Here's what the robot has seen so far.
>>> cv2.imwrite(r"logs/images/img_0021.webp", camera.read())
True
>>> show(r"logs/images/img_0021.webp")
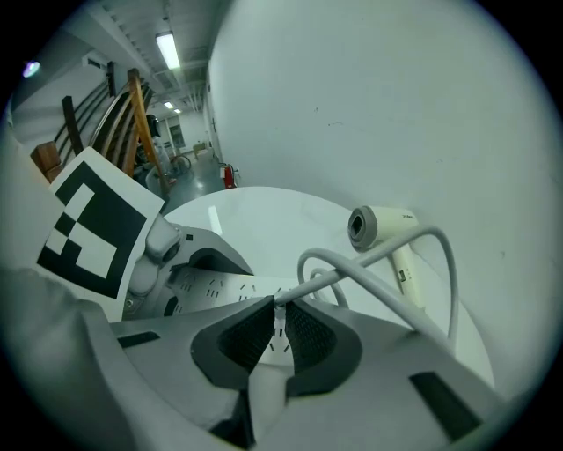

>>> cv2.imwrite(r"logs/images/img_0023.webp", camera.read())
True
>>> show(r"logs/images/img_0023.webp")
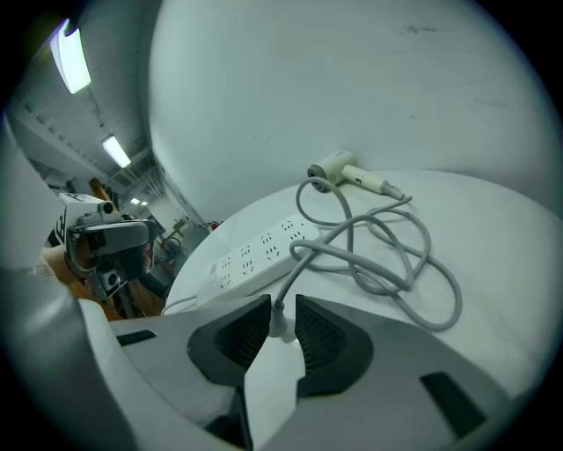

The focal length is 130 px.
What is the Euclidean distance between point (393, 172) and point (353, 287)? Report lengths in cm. approximately 31.5 cm
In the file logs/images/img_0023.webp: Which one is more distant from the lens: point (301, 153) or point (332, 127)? point (301, 153)
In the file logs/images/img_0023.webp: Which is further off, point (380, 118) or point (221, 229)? point (221, 229)
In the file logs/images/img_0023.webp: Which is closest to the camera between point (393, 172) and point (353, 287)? point (353, 287)
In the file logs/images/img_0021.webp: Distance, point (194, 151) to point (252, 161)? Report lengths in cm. approximately 396.1 cm
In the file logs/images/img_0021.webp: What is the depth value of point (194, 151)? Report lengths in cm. approximately 336.9 cm
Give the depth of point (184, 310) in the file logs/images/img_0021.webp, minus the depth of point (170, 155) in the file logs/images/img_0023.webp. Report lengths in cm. -121.0 cm
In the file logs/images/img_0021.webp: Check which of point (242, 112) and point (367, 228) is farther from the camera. point (242, 112)
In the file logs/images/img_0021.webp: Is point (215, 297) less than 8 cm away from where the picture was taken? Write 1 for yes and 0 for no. 0
